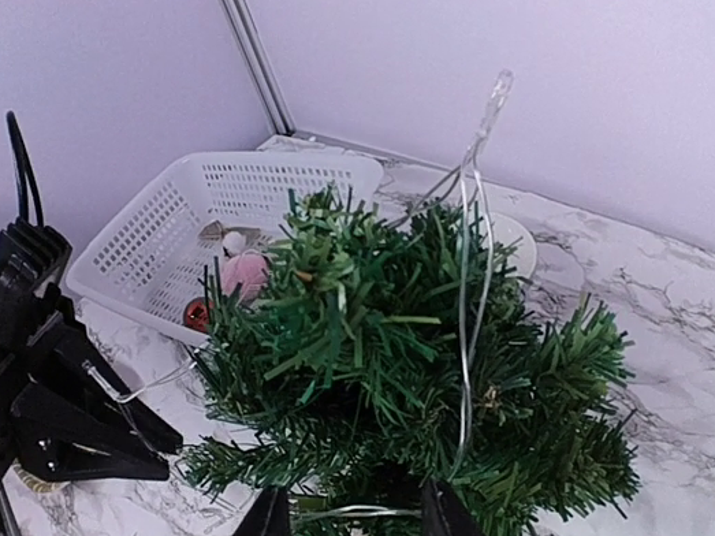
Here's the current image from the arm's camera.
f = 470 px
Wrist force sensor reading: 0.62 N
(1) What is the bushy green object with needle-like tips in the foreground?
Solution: An artificial Christmas tree
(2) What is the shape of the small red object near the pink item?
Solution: The small red object appears round.
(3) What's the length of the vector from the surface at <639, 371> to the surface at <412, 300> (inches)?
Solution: Somewhere around 13.0 in.
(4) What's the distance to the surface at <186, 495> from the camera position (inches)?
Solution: Somewhere near 15.2 in.
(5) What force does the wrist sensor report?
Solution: The wrist sensor reports a force of 0.62 N.
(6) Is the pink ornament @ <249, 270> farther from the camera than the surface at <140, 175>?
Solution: no
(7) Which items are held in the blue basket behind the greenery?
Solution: The basket is white, not blue.
